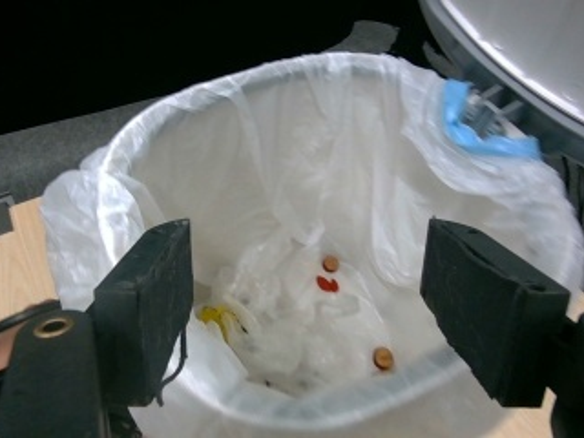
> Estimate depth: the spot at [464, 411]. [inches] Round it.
6 inches.
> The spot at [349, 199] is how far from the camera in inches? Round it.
13 inches.
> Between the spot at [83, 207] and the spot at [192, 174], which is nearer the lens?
The spot at [83, 207].
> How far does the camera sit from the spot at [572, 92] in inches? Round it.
7 inches.
